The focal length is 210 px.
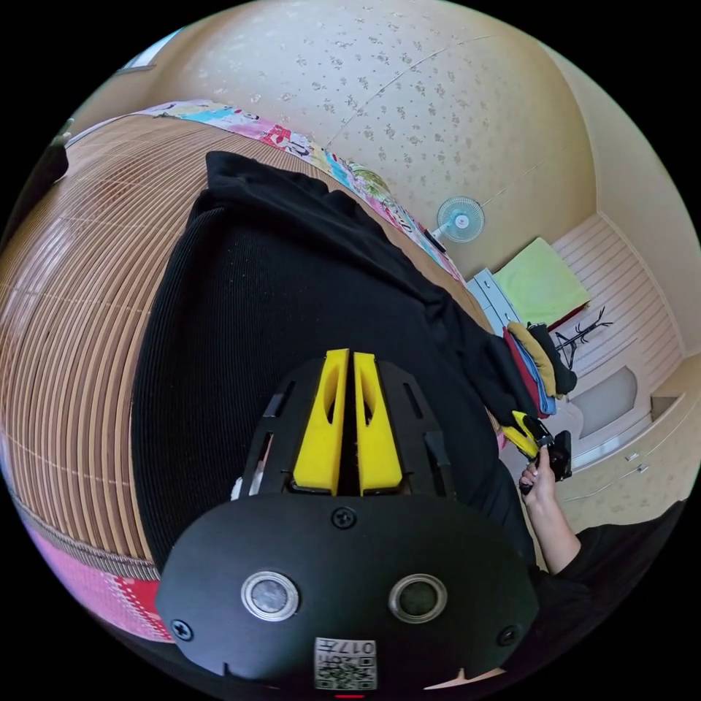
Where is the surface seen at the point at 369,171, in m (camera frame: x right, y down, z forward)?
(0.078, -1.030, 0.868)

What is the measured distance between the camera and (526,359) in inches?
19.97

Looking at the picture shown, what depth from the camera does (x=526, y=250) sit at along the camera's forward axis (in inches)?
62.71

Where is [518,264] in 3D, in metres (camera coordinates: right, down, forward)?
(1.775, -1.002, 1.674)

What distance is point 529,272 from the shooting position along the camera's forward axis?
1.598m

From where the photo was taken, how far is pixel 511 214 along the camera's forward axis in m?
1.287

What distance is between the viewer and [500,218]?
134.5 centimetres

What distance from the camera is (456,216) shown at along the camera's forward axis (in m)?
1.101

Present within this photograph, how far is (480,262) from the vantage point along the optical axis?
5.998 feet

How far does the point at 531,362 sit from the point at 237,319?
72.7 cm

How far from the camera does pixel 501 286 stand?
1.825 m

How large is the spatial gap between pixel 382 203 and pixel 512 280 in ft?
5.904

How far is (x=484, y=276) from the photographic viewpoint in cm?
186.9

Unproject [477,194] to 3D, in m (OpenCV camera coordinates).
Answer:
(0.973, -1.287, 1.145)
